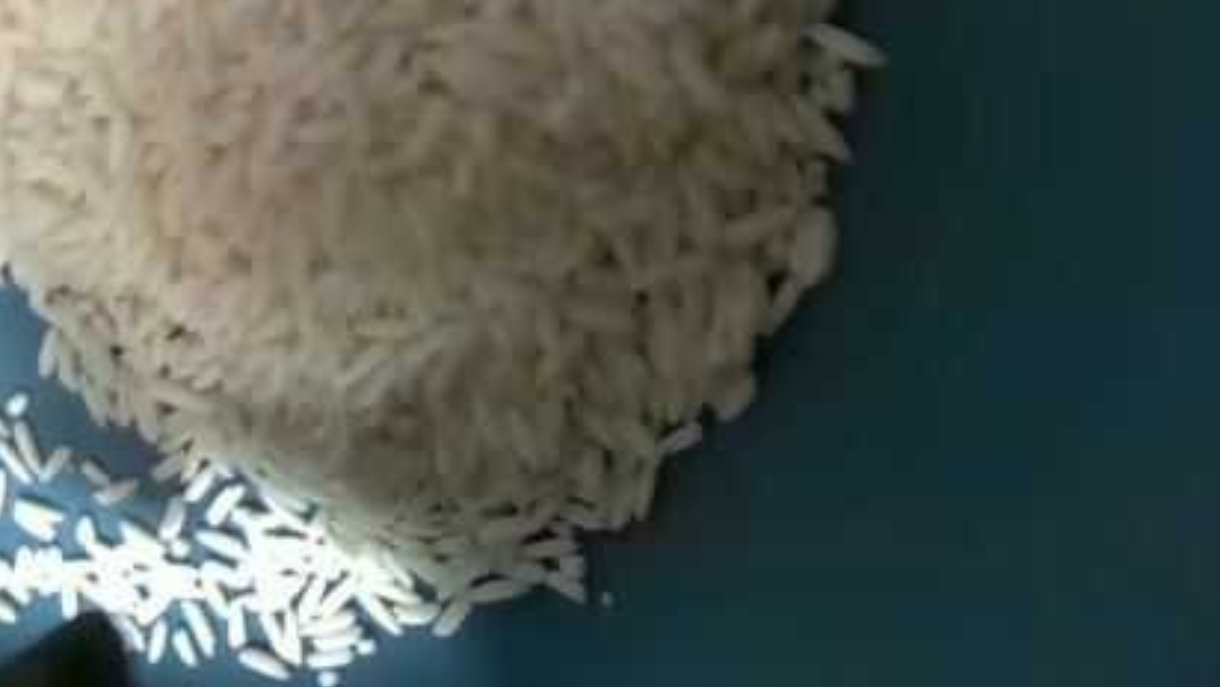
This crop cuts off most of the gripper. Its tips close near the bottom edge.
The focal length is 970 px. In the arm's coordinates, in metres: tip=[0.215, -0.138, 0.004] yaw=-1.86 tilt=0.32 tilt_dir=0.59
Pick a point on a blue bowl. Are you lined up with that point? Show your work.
Blue bowl: at (960, 670)
Going straight down, the gripper lands at: (486, 612)
Error right in the image ≈ 0.039 m
Error up in the image ≈ 0.019 m, ignoring height (the point only appears below the landing spot because of the viewpoint)
Image right, in the arm's axes = (cos(yaw), sin(yaw)) = (cos(-1.86), sin(-1.86)) = (-0.285, -0.958)
Image up, in the arm's axes = (-sin(yaw), cos(yaw)) = (0.958, -0.285)
Move = error right × image right + error up × image up = 0.039 × (-0.285, -0.958) + 0.019 × (0.958, -0.285) = (0.007, -0.043) m
New position = tip + move = (0.215, -0.138) + (0.007, -0.043) = (0.222, -0.181) m
Length of the move = √(0.007² + (-0.043)²) = 0.044 m
Lined up (within 0.02 m)? 0.044 ≥ 0.02, so no
